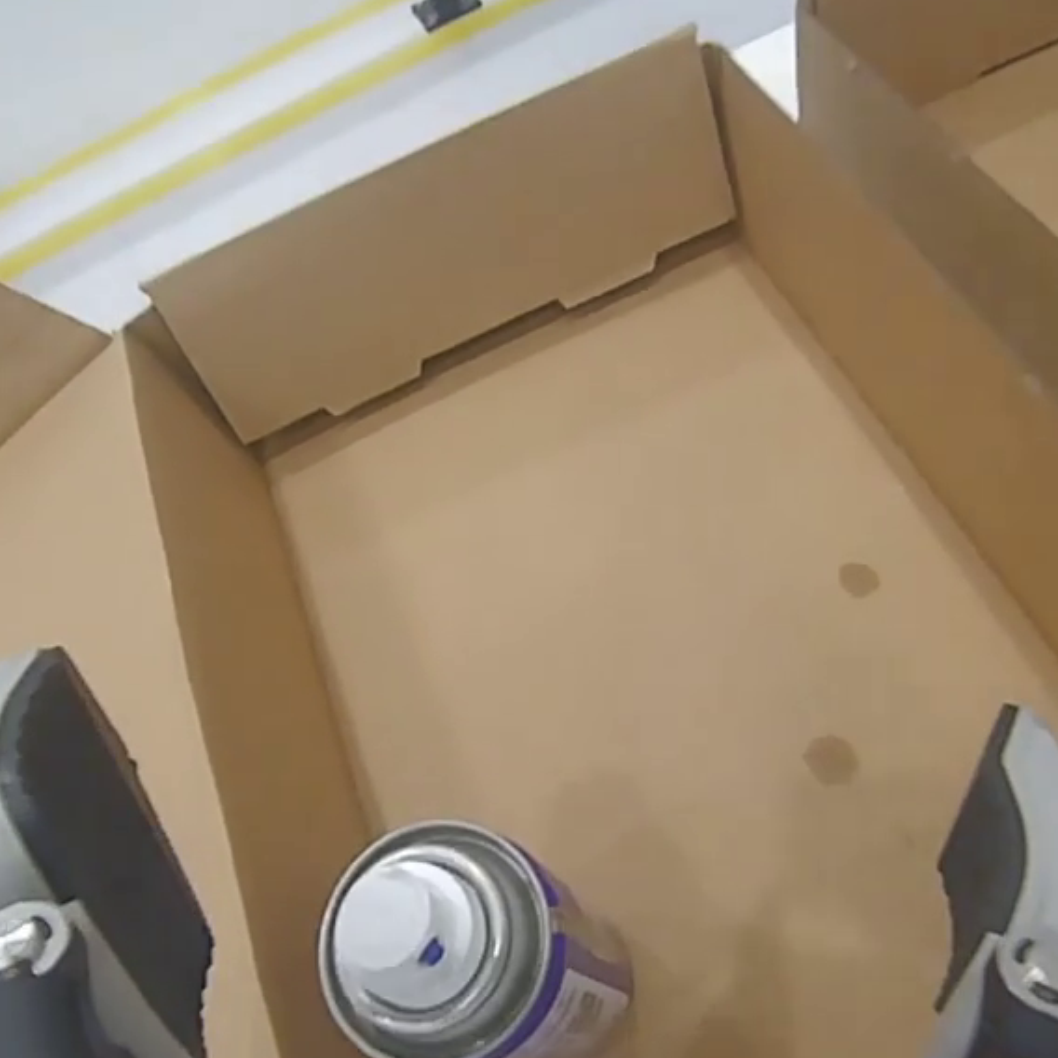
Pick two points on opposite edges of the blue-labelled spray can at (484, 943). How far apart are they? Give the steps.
Physical span ≈ 4.3 cm
Opposite edges: (363, 1051), (555, 882)
Span in pixels = √((555 - 363)² + (1051 - 882)²) = 256 px
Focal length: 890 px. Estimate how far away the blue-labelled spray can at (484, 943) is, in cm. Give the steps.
Depth = focal length × physical span / span in pixels = 890 × 4.3 / 256 = 14.9 cm
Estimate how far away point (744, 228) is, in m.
0.323
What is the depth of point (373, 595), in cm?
30.5
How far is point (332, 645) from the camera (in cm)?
30.1
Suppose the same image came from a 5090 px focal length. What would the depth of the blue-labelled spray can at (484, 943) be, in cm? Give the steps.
Depth = focal length × physical span / span in pixels = 5090 × 4.3 / 256 = 85.5 cm
